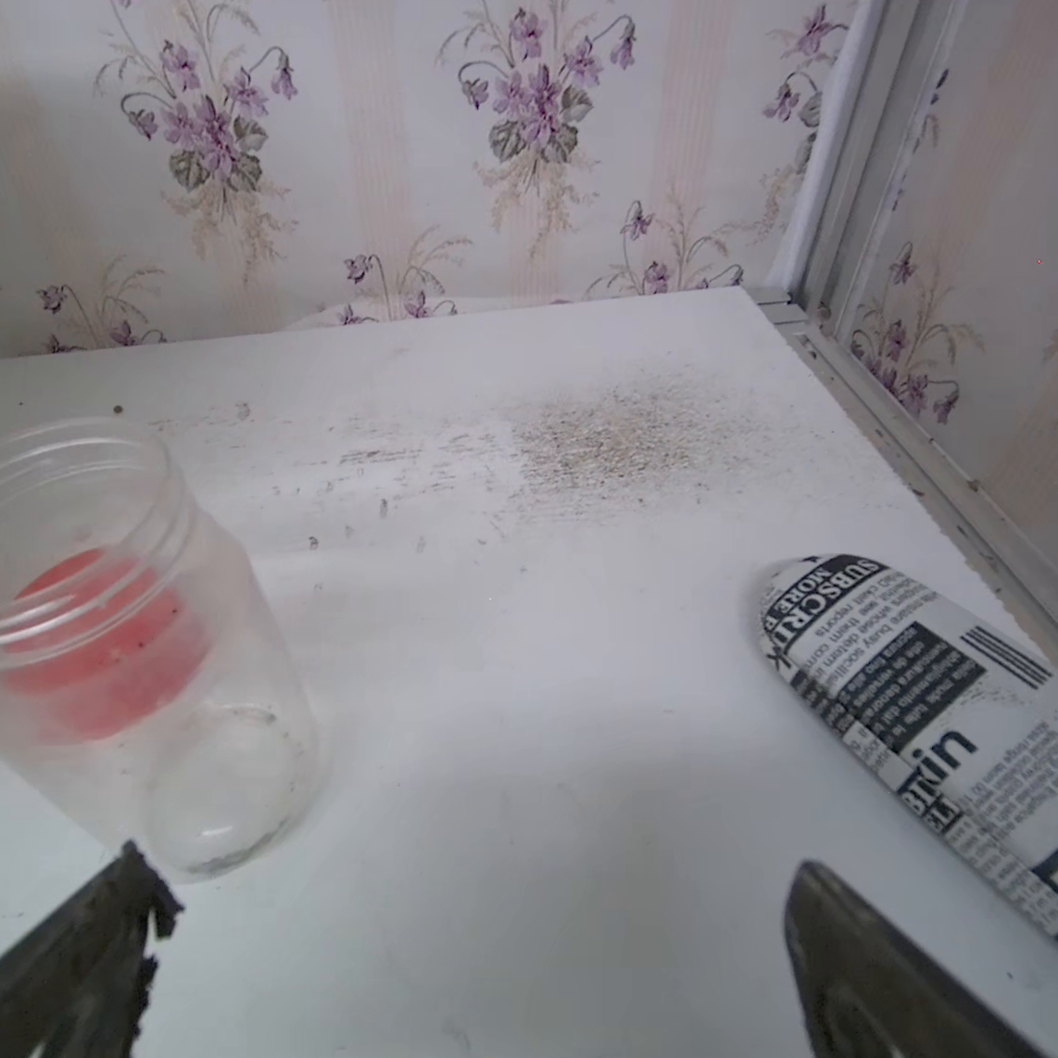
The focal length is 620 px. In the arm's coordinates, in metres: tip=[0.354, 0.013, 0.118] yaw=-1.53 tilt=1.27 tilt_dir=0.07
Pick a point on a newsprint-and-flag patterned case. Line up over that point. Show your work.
Newsprint-and-flag patterned case: pixel (1009, 739)
Where the gripper would land: (489, 1047)
Error right in the image ≈ 0.157 m
Error up in the image ≈ 0.064 m
Image right, in the arm's axes = (cos(yaw), sin(yaw)) = (cos(-1.53), sin(-1.53)) = (0.041, -0.999)
Image up, in the arm's axes = (-sin(yaw), cos(yaw)) = (0.999, 0.041)
Move = error right × image right + error up × image up = 0.157 × (0.041, -0.999) + 0.064 × (0.999, 0.041) = (0.070, -0.154) m
Target = tip + move = (0.354, 0.013) + (0.070, -0.154) = (0.424, -0.141) m
Length of the move = √(0.070² + (-0.154)²) = 0.169 m
Lined up before moving (within 0.02 m)? 0.169 ≥ 0.02, so no
